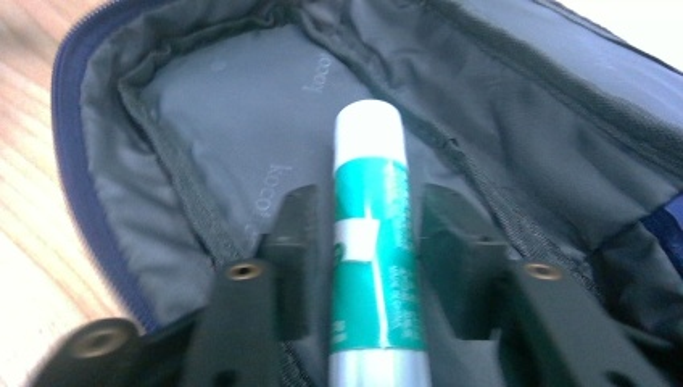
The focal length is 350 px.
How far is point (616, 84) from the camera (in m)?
0.113
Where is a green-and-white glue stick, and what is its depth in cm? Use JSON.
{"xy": [377, 358], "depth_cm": 7.2}
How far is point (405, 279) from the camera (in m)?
0.080
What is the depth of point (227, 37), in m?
0.173
